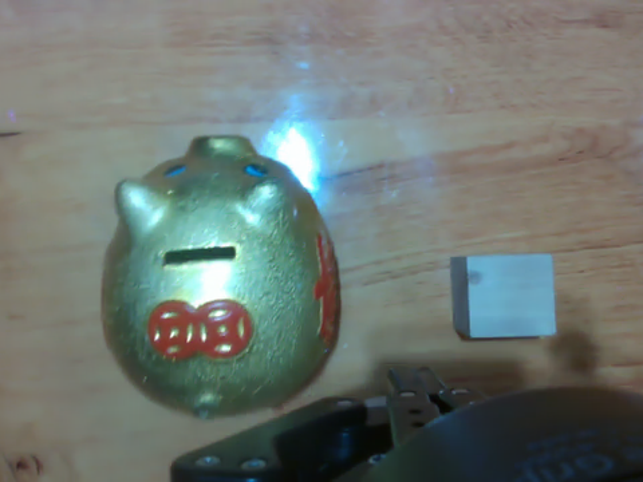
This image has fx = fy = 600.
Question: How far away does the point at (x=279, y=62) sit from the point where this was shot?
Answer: 416 mm.

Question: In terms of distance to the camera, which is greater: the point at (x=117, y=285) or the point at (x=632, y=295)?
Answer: The point at (x=632, y=295).

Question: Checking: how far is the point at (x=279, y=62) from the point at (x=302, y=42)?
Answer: 21 mm.

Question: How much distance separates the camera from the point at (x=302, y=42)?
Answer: 416 mm.

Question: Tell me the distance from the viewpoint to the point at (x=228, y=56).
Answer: 417 mm.

